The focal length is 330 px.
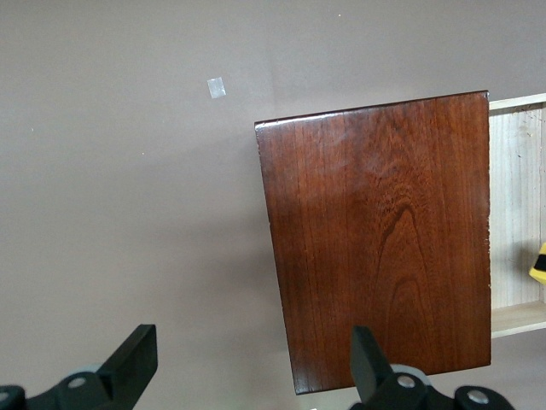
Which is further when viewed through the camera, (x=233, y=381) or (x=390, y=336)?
(x=233, y=381)

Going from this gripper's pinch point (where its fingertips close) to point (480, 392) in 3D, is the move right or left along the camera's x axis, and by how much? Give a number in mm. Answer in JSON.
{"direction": "right", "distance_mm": 69}

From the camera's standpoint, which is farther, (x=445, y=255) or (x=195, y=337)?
(x=195, y=337)

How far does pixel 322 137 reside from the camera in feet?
1.171

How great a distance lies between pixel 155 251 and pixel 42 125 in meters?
0.278

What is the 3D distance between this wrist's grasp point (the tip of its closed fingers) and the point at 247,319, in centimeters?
48.2

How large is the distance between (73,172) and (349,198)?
468mm

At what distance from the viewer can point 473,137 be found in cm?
36.3

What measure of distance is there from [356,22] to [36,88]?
1.729 ft

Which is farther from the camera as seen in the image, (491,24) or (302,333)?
(491,24)

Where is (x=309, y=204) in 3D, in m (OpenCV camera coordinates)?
(0.038, -0.005, 0.371)

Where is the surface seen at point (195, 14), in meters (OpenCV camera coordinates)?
(-0.126, -0.306, 0.517)

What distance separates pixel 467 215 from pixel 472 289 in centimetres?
9.5

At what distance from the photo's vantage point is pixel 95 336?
2.026 ft

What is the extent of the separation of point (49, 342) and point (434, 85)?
2.731ft

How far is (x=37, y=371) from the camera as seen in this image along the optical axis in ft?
2.055

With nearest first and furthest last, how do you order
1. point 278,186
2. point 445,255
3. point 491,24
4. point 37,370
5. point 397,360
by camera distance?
point 278,186 → point 445,255 → point 397,360 → point 491,24 → point 37,370

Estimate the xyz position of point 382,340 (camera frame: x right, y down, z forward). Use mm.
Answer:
(133, 164, 409)

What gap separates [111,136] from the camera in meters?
0.549

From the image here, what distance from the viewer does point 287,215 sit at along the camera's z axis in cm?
37.3

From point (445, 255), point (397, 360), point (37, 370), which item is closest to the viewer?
point (445, 255)

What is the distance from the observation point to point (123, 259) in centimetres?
59.1

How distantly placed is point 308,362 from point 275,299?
211 millimetres

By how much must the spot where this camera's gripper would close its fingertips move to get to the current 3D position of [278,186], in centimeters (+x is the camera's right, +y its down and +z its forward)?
(1.4, -8.7, 20.2)

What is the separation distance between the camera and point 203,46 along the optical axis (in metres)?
0.526

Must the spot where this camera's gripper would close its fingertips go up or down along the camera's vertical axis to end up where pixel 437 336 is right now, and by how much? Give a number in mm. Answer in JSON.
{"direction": "down", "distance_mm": 99}

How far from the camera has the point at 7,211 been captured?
0.567 metres
